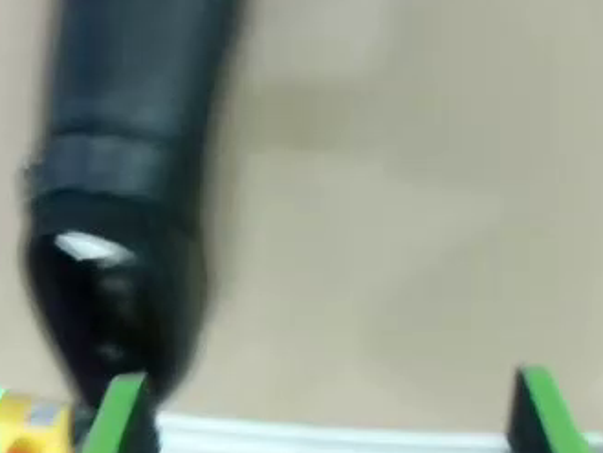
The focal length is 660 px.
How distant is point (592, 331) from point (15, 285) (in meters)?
0.33

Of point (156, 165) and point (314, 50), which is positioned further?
point (314, 50)

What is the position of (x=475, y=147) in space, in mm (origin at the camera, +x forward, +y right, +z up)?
(302, 81, 37)

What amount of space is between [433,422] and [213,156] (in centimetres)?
20.7

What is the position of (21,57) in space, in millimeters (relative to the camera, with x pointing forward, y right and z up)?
(303, -140, 82)

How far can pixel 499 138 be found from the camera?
29.9 centimetres

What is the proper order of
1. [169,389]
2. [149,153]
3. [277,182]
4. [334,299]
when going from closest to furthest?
[149,153], [169,389], [277,182], [334,299]

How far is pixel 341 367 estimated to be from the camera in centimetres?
37.3

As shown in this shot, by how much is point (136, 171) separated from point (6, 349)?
23.3cm

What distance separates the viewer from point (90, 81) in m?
0.23

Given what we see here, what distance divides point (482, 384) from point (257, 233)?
158 millimetres

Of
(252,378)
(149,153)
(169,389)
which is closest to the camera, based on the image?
(149,153)

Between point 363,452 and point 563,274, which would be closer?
point 563,274

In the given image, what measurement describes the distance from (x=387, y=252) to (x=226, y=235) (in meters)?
0.08

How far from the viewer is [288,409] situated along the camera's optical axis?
39.2cm

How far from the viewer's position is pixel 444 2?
0.892 feet

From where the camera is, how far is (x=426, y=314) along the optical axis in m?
0.35

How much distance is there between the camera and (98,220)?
0.23 metres

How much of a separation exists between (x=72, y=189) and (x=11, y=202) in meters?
0.13

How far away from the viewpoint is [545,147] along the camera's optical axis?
0.30m

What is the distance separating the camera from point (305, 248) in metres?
0.34

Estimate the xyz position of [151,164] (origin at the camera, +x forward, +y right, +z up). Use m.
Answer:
(0.233, -0.054, 0.022)
